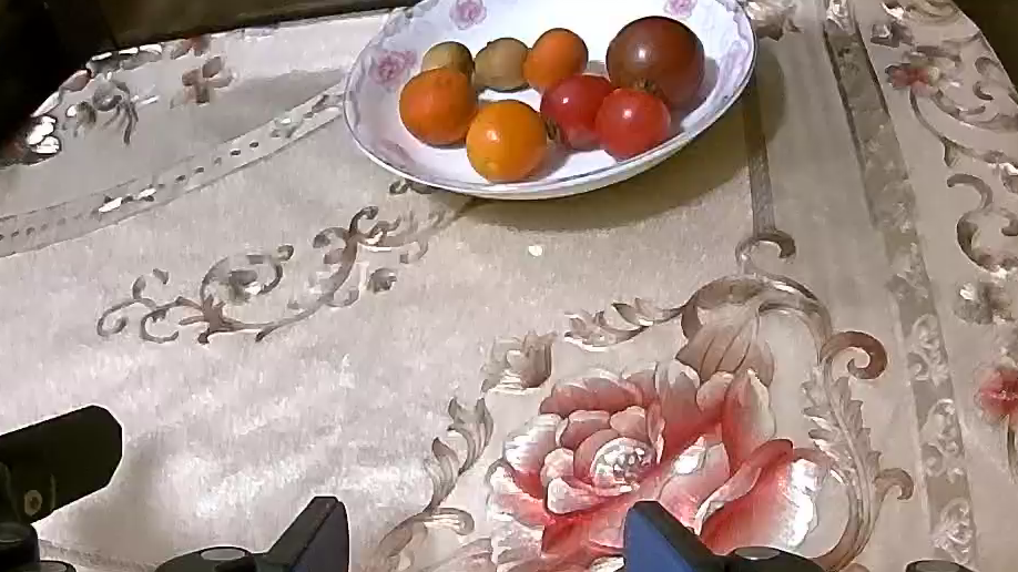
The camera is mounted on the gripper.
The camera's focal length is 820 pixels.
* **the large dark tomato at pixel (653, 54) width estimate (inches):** 1.6
